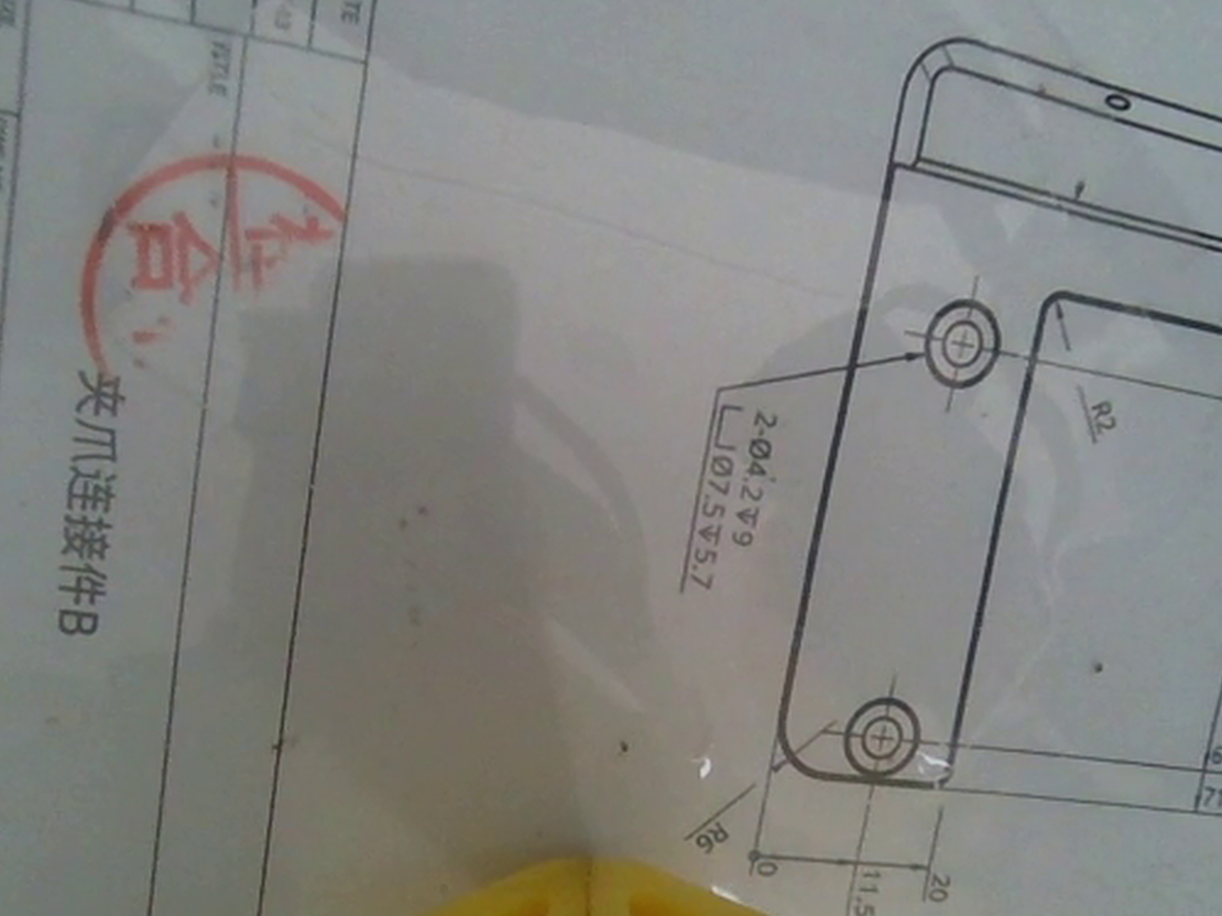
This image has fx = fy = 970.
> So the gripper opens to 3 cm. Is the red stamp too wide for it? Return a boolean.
false
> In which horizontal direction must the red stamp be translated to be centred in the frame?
right
